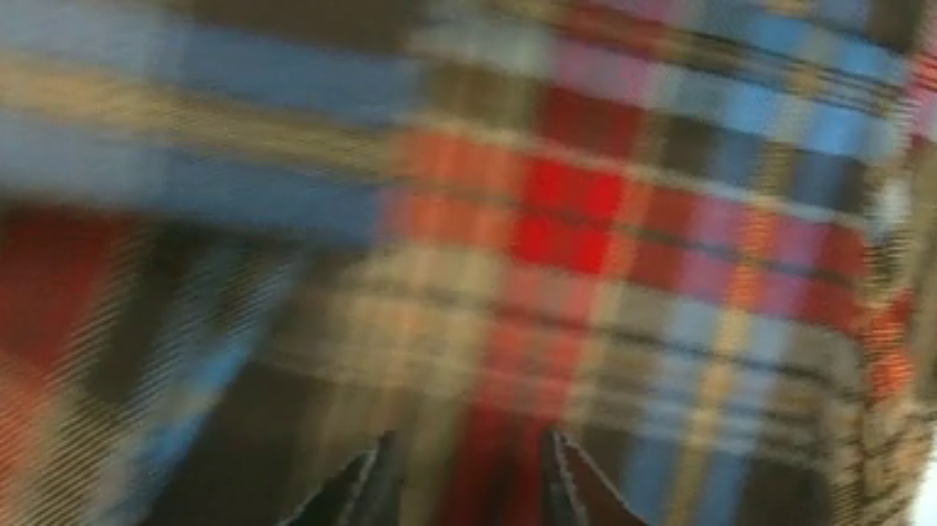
Question: Does aligning the hand with the plaid hem located at (661,236) involve moving right?
Answer: yes

Question: How much reach is still needed along the approach axis to get level with the plaid hem located at (661,236)?
Answer: roughly 30 mm

